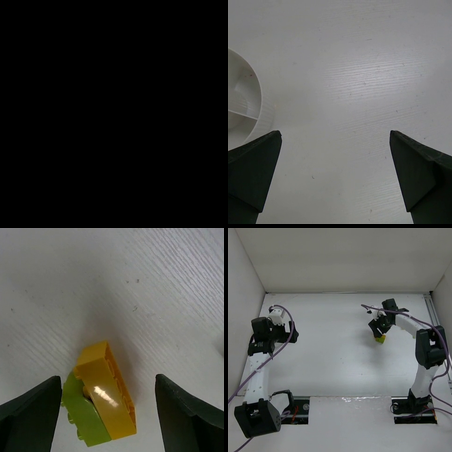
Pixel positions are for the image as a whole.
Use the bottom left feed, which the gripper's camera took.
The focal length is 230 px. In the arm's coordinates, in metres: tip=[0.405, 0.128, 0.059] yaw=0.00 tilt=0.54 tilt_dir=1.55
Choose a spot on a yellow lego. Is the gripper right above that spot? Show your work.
Yellow lego: pixel (103, 389)
Where the gripper would land: (107, 379)
Gap right in the image: about -0.003 m
Gap up in the image: about -0.007 m
Image right, in the arm's axes = (cos(yaw), sin(yaw)) = (cos(0.00), sin(0.00)) = (1.000, 0.000)
Image up, in the arm's axes = (-sin(yaw), cos(yaw)) = (0.000, 1.000)
Move = gap right * image right + gap up * image up = -0.003 * (1.000, 0.000) + (-0.007) * (0.000, 1.000) = (-0.003, -0.007) m
New position = tip + move = (0.405, 0.128) + (-0.003, -0.007) = (0.402, 0.121) m
Distance to move = sqrt((-0.003)^2 + (-0.007)^2) = 0.008 m
Lined up (within 0.02 m)? 0.008 < 0.02, so yes
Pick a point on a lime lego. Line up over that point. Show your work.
Lime lego: pixel (81, 417)
Where the gripper would land: (107, 379)
Gap right in the image: about -0.019 m
Gap up in the image: about -0.030 m
Image right, in the arm's axes = (cos(yaw), sin(yaw)) = (cos(0.00), sin(0.00)) = (1.000, 0.000)
Image up, in the arm's axes = (-sin(yaw), cos(yaw)) = (0.000, 1.000)
Move = gap right * image right + gap up * image up = -0.019 * (1.000, 0.000) + (-0.030) * (0.000, 1.000) = (-0.019, -0.030) m
New position = tip + move = (0.405, 0.128) + (-0.019, -0.030) = (0.386, 0.098) m
Distance to move = sqrt((-0.019)^2 + (-0.030)^2) = 0.036 m
Lined up to begin with (within 0.02 m)? 0.036 >= 0.02, so no
